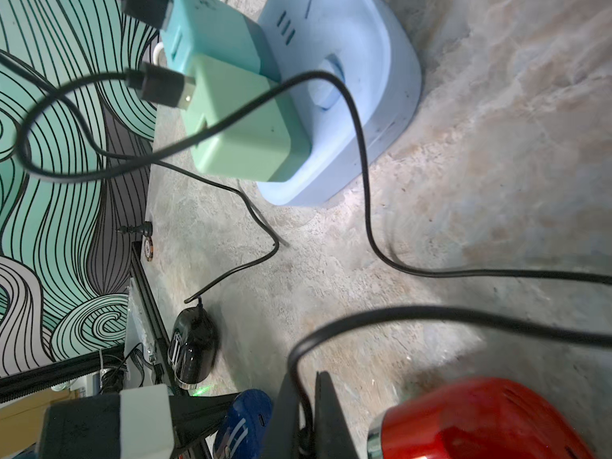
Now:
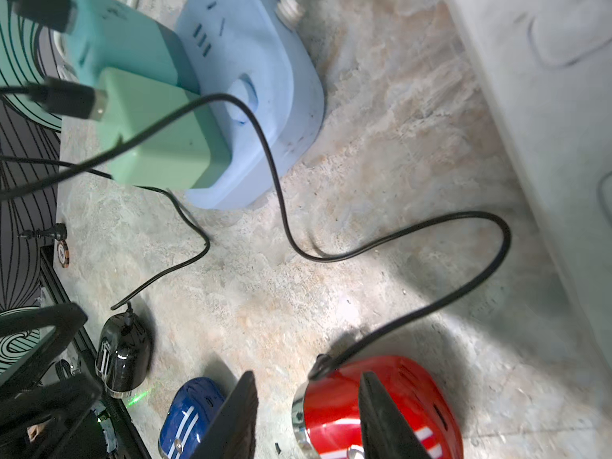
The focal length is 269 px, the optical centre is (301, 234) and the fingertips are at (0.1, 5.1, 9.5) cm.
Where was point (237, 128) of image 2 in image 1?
[320, 114]
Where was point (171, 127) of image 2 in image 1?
[254, 113]
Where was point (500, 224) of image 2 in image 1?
out of view
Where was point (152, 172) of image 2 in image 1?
[233, 161]
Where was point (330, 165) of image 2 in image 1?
[425, 155]
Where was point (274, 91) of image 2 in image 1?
[366, 67]
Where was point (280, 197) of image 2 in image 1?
[367, 190]
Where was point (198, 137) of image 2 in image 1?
[279, 124]
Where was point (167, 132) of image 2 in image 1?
[249, 119]
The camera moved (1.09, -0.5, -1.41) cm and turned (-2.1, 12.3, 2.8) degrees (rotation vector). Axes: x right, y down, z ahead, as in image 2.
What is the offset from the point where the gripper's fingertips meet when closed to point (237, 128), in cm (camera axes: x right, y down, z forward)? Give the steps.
Same point in image 1: (320, 114)
Lens distortion: small
Without the rotation = (320, 114) rotated by (2.1, -12.3, -2.8) degrees = (255, 101)
Shift in y = 101 - 128 = -27 px
Pixels from centre = 101 - 234 = -133 px
Depth = (focal length * move down - pixels from centre * move ahead) / shift = (269 * (-0.5) - (-133) * (-1.41)) / (-27) = (-134.5 - 187.53) / (-27) = -322.03 / (-27) = 11.9 cm
Right of the camera ≈ -2.8 cm
Down from the camera ≈ -4.4 cm
From the fingertips = (right, down, depth) - fingertips = (-2.8, -4.4, 11.9) - (0.1, 5.1, 9.5) = (-2.9, -9.5, 2.4) cm
Between the fingers? no
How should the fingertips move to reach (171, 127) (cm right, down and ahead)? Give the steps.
Same point in image 1: (254, 113)
Lens distortion: small
Without the rotation = (254, 113) rotated by (2.1, -12.3, -2.8) degrees = (183, 96)
Shift in y = 96 - 127 = -31 px
Pixels from centre = 96 - 234 = -138 px
Depth = (focal length * move down - pixels from centre * move ahead) / shift = (269 * (-0.5) - (-138) * (-1.41)) / (-31) = (-134.5 - 194.58) / (-31) = -329.08 / (-31) = 10.6 cm
Right of the camera ≈ -5.2 cm
Down from the camera ≈ -3.9 cm
From the fingertips = (right, down, depth) - fingertips = (-5.2, -3.9, 10.6) - (0.1, 5.1, 9.5) = (-5.3, -9.0, 1.1) cm
Between the fingers? no
